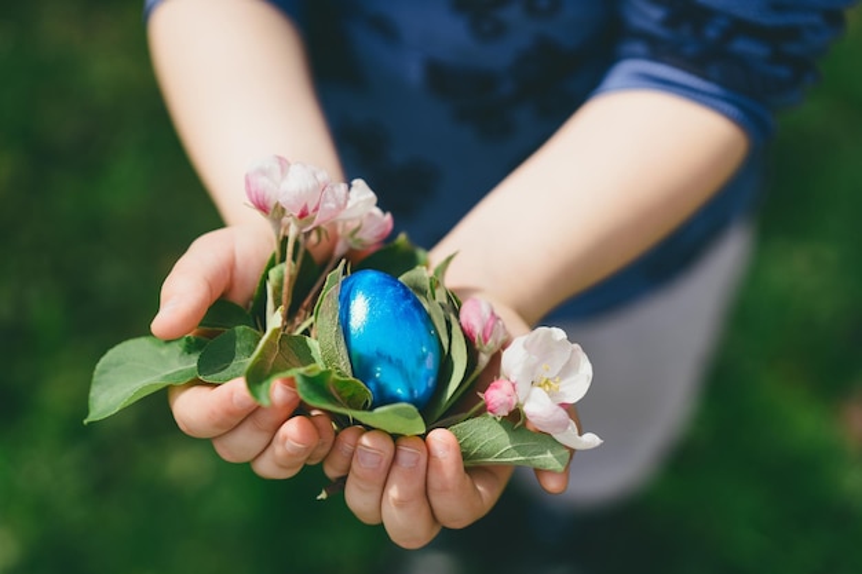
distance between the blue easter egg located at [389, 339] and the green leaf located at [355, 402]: 2.4 cm
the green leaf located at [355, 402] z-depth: 42.3 cm
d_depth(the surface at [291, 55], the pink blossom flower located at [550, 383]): 10.5 cm
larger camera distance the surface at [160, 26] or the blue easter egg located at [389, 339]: the surface at [160, 26]
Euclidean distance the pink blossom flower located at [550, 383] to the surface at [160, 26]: 21.6 cm
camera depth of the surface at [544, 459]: 43.7 cm
